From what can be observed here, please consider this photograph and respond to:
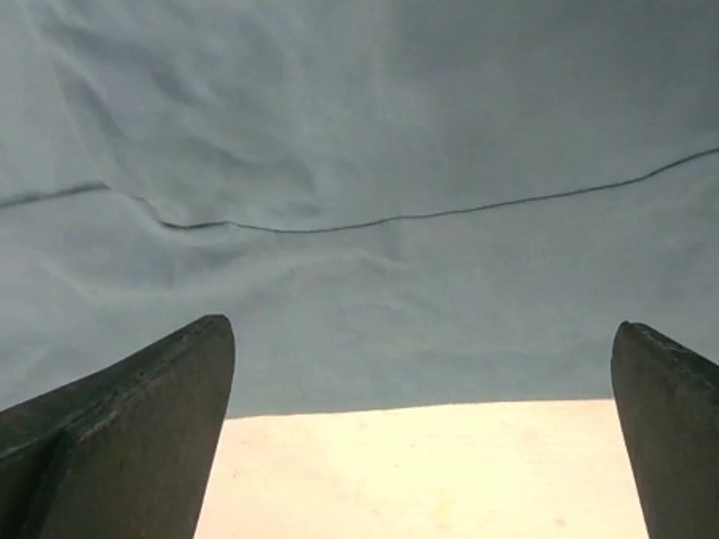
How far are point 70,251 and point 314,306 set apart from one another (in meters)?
0.090

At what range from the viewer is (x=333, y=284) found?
0.238 metres

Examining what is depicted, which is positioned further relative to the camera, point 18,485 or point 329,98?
point 329,98

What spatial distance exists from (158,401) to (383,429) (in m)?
0.172

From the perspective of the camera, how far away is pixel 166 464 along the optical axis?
0.116 m

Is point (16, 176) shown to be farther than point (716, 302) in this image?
Yes

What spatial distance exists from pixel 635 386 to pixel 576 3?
97mm

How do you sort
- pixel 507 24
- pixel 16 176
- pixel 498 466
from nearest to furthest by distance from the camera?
pixel 507 24 < pixel 16 176 < pixel 498 466

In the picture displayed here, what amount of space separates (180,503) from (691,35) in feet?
0.511

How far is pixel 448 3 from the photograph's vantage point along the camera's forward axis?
0.575ft

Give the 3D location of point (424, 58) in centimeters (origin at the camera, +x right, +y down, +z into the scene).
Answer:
(1.8, -5.7, 18.5)

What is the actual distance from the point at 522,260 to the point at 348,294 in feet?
0.200

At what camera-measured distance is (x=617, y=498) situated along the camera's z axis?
0.266m

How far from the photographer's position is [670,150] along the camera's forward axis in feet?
0.597

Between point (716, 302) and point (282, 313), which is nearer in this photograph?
point (716, 302)

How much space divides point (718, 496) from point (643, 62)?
0.388 ft

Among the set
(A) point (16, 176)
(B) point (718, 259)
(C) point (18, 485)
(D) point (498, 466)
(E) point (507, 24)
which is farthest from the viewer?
(D) point (498, 466)

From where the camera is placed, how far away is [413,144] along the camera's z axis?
0.201m

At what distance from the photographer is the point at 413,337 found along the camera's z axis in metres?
0.243

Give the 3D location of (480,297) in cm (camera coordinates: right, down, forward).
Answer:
(4.0, 0.9, 22.7)

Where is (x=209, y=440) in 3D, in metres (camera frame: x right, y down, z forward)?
(-0.029, 0.033, 0.139)

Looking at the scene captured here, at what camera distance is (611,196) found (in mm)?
194

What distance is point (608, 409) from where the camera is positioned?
24.1cm
